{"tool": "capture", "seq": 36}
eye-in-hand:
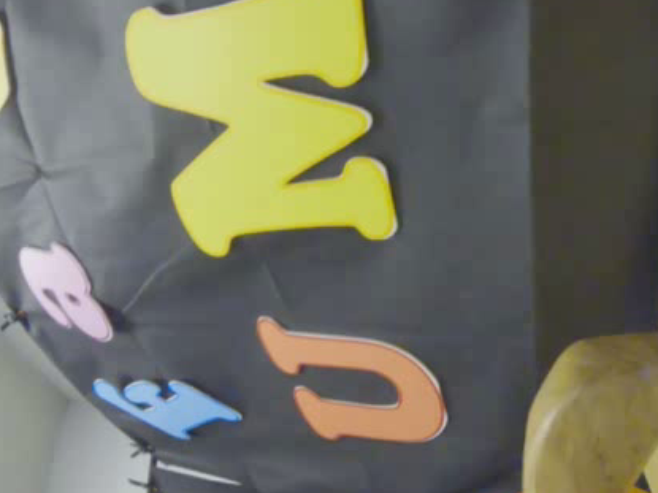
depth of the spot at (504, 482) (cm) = 87
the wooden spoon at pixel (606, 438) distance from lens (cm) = 8
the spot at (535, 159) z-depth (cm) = 53
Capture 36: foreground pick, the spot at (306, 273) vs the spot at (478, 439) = spot at (306, 273)
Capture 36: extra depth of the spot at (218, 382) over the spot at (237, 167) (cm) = 26
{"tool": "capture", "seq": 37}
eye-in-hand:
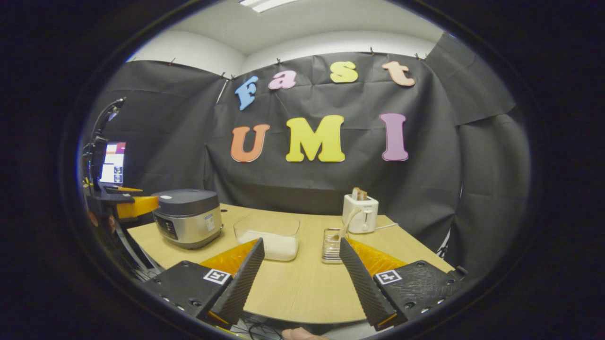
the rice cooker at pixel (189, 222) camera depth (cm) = 38
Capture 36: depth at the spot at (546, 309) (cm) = 64
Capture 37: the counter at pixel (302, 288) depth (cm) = 29
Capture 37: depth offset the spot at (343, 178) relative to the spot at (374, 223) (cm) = 24
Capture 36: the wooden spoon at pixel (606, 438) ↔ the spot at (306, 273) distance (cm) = 62
